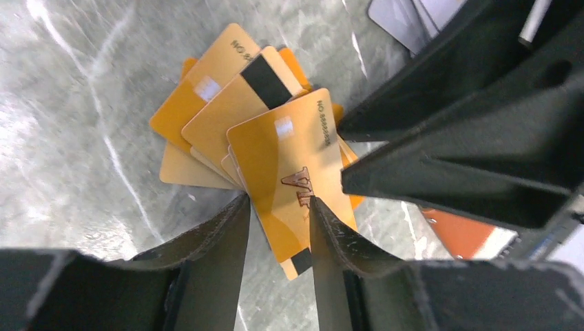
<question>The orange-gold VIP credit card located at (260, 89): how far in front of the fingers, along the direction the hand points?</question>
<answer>28 millimeters.</answer>
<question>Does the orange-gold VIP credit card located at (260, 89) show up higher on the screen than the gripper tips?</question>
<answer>Yes.</answer>
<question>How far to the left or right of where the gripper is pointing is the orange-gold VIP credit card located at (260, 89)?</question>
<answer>Left: 8 millimeters.</answer>
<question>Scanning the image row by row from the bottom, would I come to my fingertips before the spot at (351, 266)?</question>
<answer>No.</answer>
